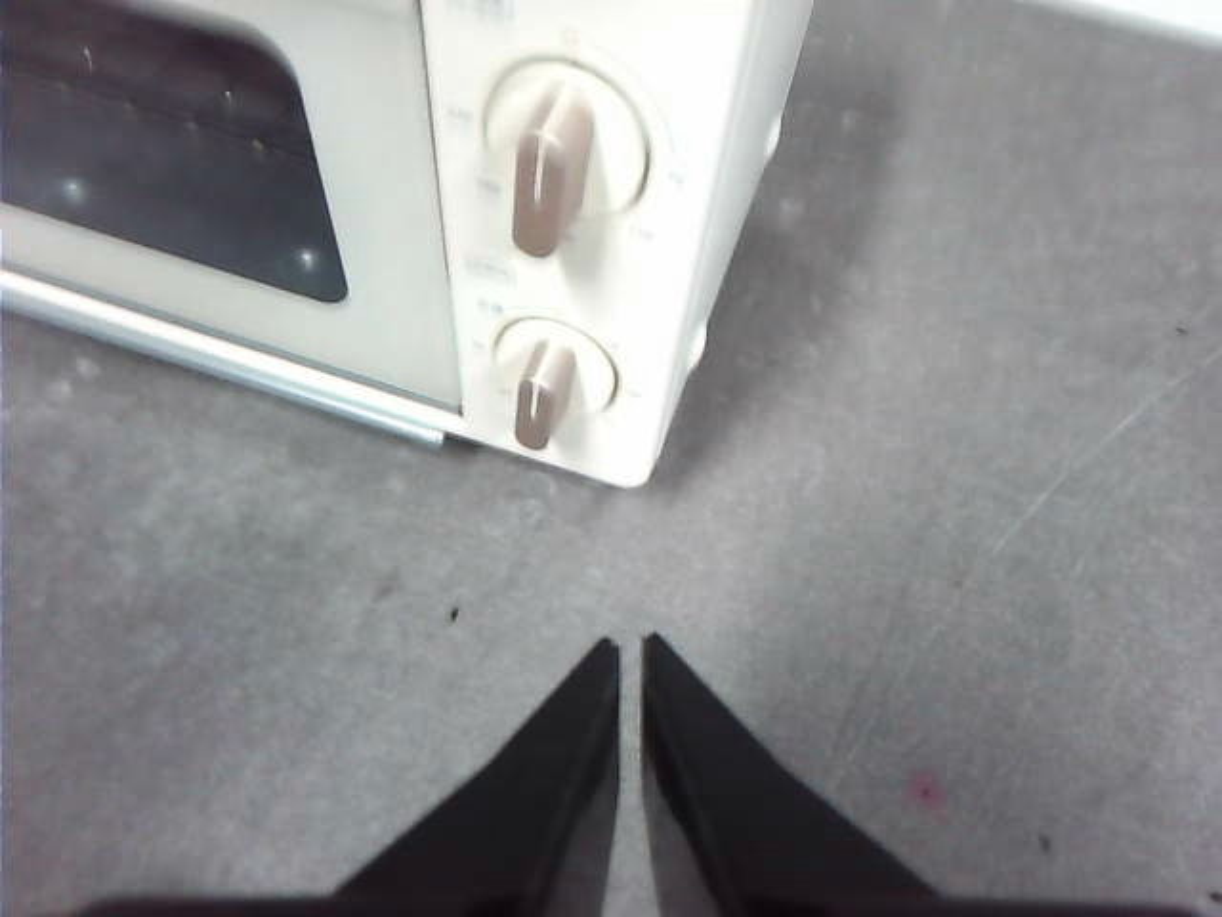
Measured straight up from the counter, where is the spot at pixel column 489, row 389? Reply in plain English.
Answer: It's 5.8 centimeters up.
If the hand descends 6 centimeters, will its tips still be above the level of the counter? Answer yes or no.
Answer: yes
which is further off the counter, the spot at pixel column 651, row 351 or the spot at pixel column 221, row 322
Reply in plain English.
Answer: The spot at pixel column 651, row 351 is higher.
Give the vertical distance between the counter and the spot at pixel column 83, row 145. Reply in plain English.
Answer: Its height is 10.2 centimeters.
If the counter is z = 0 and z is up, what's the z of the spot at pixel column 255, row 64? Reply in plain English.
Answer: Its height is 14.6 centimeters.
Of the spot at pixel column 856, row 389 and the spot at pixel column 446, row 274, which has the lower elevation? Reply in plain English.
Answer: The spot at pixel column 856, row 389 is lower.
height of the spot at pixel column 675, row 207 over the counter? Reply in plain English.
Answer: Its height is 14.4 centimeters.
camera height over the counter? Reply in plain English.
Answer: It's 26.7 centimeters up.
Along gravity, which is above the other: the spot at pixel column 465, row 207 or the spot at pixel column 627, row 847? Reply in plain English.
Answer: It's the spot at pixel column 465, row 207.
